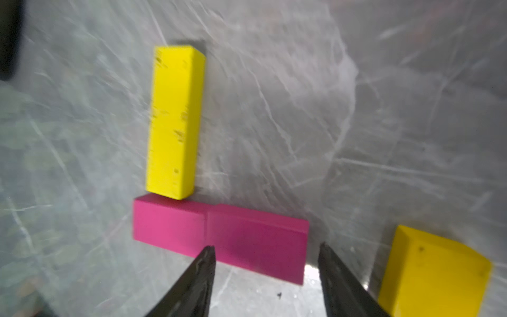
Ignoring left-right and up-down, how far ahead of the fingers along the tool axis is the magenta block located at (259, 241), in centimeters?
Approx. 0.6 cm.

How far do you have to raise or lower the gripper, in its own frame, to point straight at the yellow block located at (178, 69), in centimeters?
Up: 8.3 cm.

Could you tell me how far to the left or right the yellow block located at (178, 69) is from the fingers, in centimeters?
Left: 5.1 cm.

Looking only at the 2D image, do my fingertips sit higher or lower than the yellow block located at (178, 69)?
Lower.

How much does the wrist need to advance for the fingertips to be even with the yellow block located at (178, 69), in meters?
Approx. 0.056 m.

